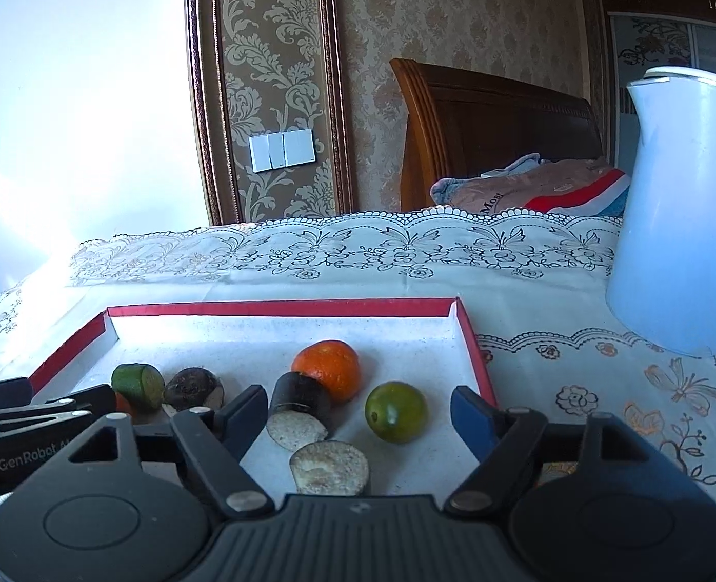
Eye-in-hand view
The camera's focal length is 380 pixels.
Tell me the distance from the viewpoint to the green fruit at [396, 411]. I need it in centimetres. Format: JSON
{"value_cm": 19.4}
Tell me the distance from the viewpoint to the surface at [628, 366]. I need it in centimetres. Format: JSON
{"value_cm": 23.5}
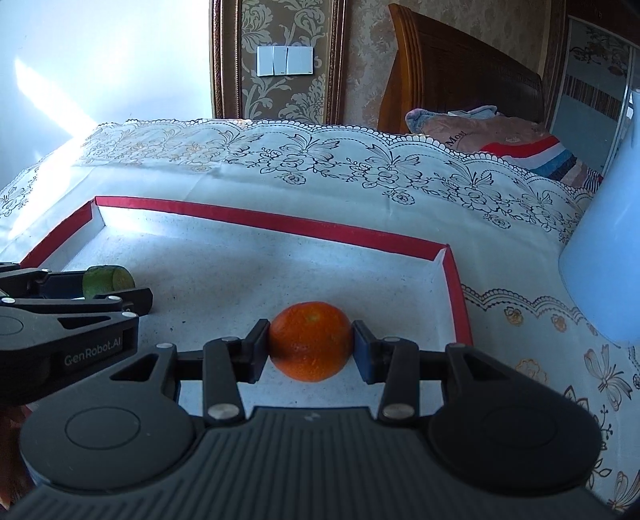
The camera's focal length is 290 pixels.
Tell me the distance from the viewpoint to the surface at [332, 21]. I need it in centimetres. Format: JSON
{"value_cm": 71.8}
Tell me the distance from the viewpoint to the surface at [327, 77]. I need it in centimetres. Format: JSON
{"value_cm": 84.4}
